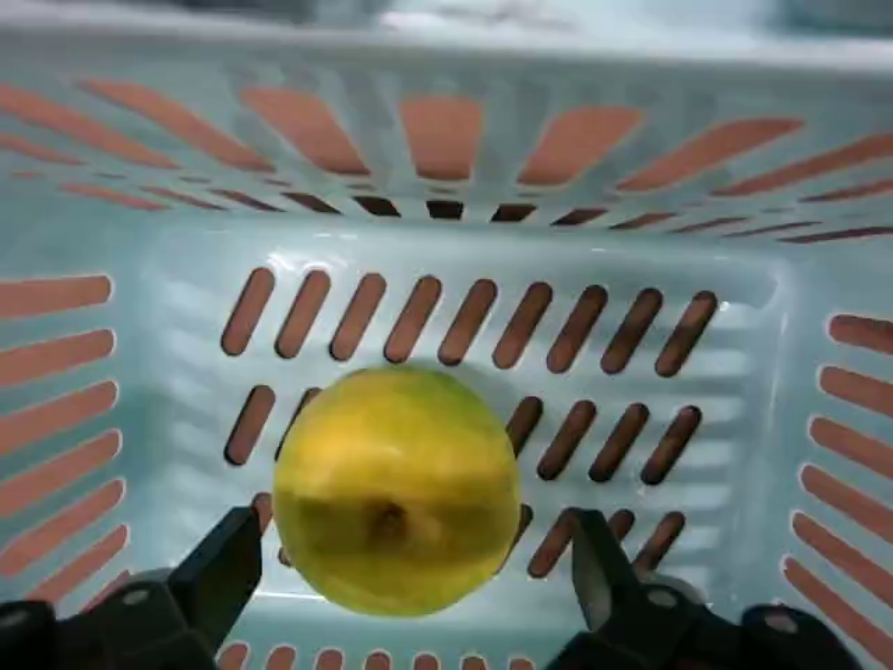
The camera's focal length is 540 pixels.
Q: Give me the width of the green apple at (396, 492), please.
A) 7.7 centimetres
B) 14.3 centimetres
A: A
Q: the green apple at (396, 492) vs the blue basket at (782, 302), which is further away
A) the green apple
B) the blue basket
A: B
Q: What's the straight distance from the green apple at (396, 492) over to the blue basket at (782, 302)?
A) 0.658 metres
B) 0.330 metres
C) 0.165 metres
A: C
